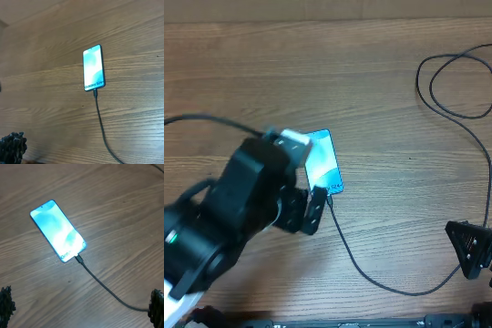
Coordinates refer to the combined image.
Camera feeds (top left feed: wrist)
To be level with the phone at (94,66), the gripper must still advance 426 mm.
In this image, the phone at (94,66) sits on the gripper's left.
